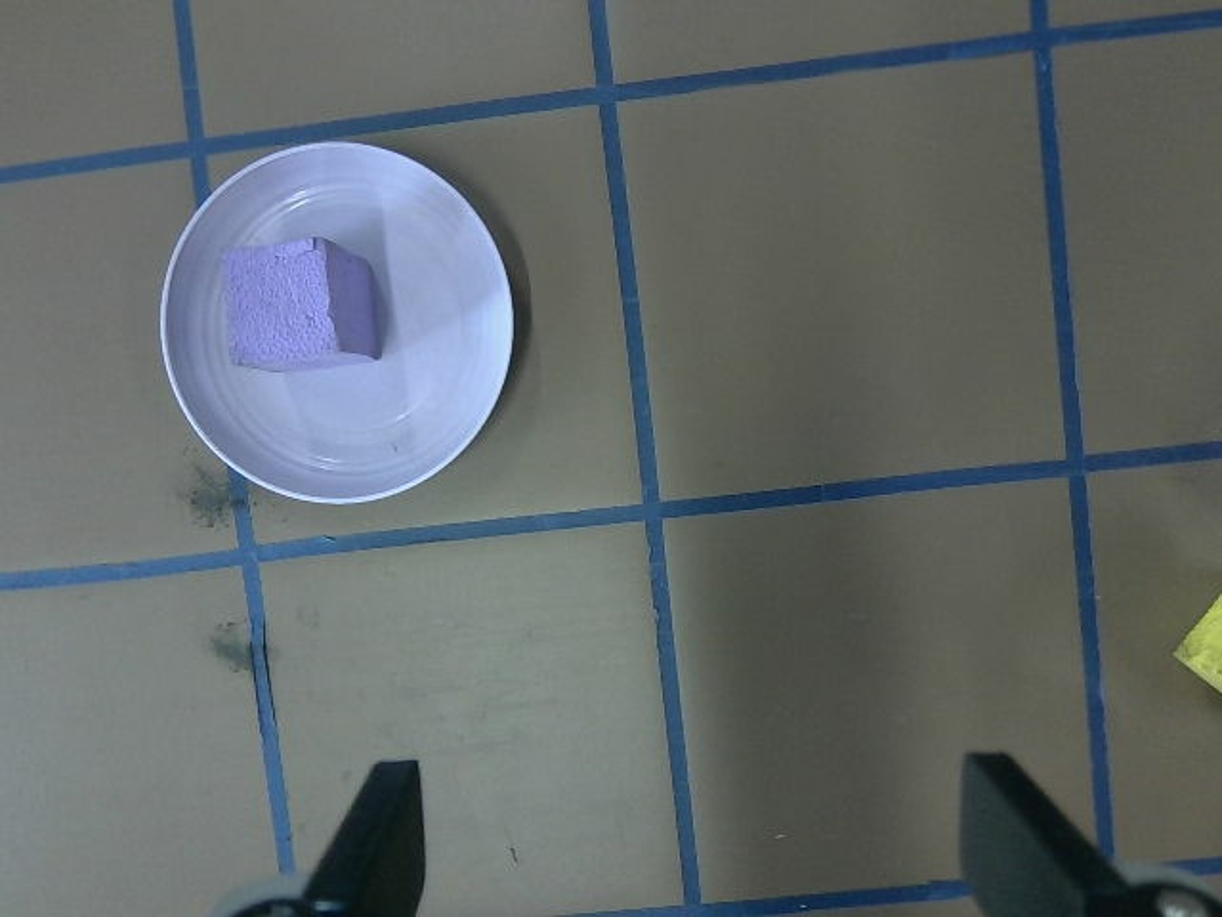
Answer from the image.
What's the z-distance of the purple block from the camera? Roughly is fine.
45cm
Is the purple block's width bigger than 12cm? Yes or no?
no
